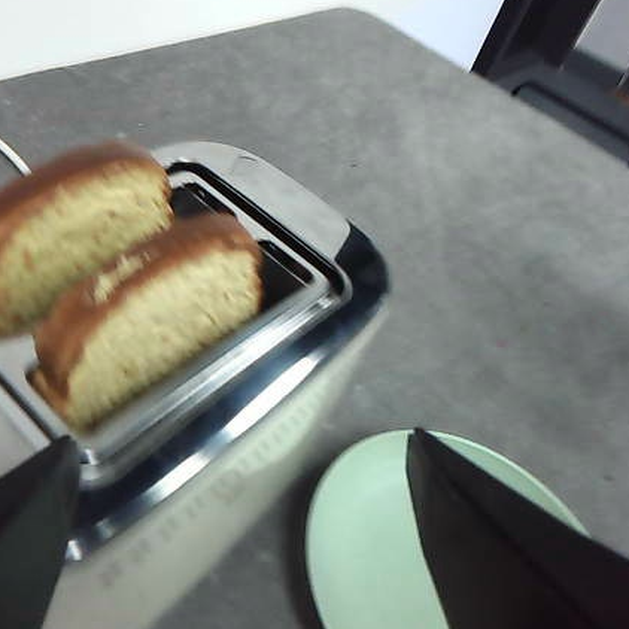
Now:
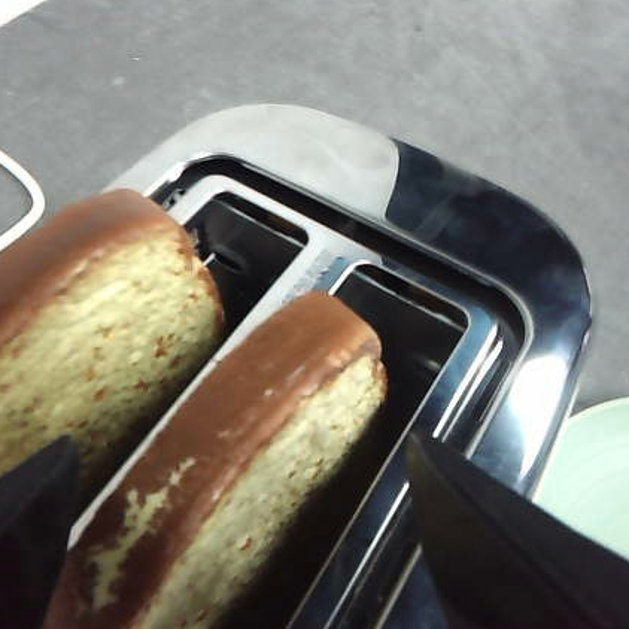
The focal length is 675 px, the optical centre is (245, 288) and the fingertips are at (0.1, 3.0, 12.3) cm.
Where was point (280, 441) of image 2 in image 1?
[198, 268]
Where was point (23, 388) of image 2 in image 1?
[66, 221]
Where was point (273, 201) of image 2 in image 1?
[220, 194]
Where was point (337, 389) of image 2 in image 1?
[232, 262]
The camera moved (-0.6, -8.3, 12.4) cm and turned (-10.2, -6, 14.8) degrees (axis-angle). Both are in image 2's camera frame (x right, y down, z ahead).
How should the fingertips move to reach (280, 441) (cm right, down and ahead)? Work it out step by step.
Same point in image 1: (198, 268)
Lens distortion: small
With the camera's turn undone = (198, 268) rotated by (10.2, 6, -14.8) degrees = (249, 151)
Disparity in y = 151 - 441 = -290 px
Pixels from centre = 151 - 288 = -137 px
Depth = (focal length × move down - pixels from centre × move ahead) / disparity = (675 × (-8.3) - (-137) × 12.4) / (-290) = (-5602.5 - (-1698.8)) / (-290) = -3903.7 / (-290) = 13.5 cm
Right of the camera = (x - centre x) × depth / focal length = (280 - 245) × 13.5 / 675 = 0.7 cm
Down from the camera = (y - centre y) × depth / focal length = (441 - 288) × 13.5 / 675 = 3.1 cm
Offset = (right, down, depth) - fingertips = (0.7, 3.1, 13.5) - (0.1, 3.0, 12.3) = (0.6, 0.1, 1.2) cm
Is that point where the fingertips would close? maybe
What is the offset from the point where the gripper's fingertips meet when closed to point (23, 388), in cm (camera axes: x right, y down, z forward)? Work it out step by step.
Same point in image 1: (66, 221)
Lens distortion: small
With the camera's turn undone = (66, 221) rotated by (10.2, 6, -14.8) degrees = (109, 140)
Disparity in y = 140 - 388 = -248 px
Pixels from centre = 140 - 288 = -148 px
Depth = (focal length × move down - pixels from centre × move ahead) / disparity = (675 × (-8.3) - (-148) × 12.4) / (-248) = (-5602.5 - (-1835.2)) / (-248) = -3767.3 / (-248) = 15.2 cm
Right of the camera = (x - centre x) × depth / focal length = (23 - 245) × 15.2 / 675 = -5.0 cm
Down from the camera = (y - centre y) × depth / focal length = (388 - 288) × 15.2 / 675 = 2.3 cm
Offset = (right, down, depth) - fingertips = (-5.0, 2.3, 15.2) - (0.1, 3.0, 12.3) = (-5.1, -0.7, 2.9) cm
Is that point where the fingertips would close? no
